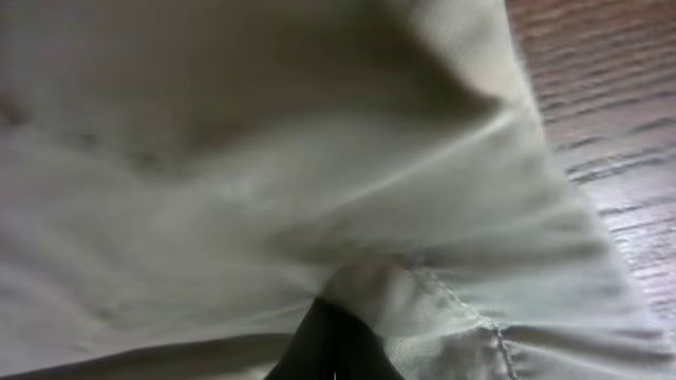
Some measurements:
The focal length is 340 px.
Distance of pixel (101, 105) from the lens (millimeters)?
About 82 millimeters

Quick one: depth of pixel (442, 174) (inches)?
About 3.2 inches

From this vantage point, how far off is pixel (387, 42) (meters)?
About 0.074 meters

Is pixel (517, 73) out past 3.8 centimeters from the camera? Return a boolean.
True

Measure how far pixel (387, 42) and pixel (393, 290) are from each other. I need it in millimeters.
About 63 millimeters

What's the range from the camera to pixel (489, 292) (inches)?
About 3.6 inches

